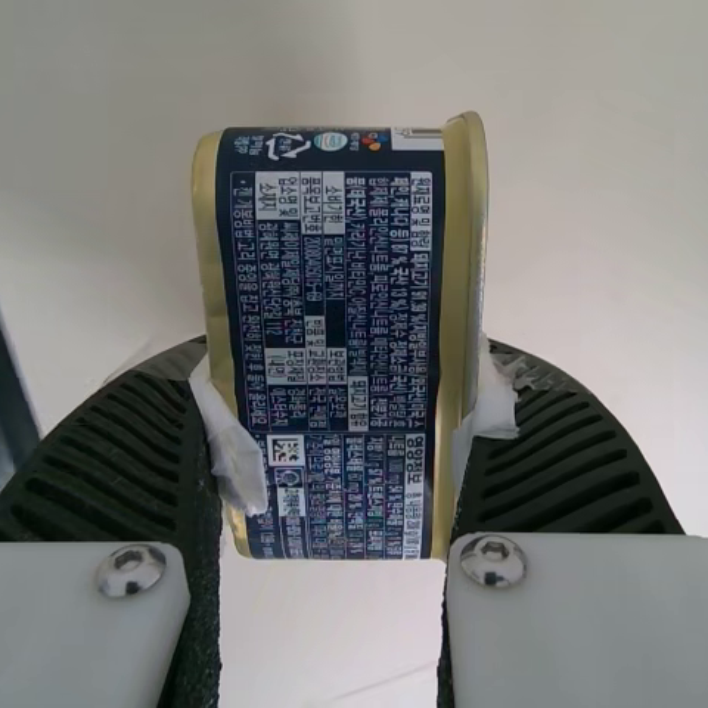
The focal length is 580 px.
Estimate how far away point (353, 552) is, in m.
0.113
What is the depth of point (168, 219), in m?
0.171
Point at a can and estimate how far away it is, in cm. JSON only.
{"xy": [342, 235], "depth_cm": 9.3}
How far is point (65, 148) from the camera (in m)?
0.157
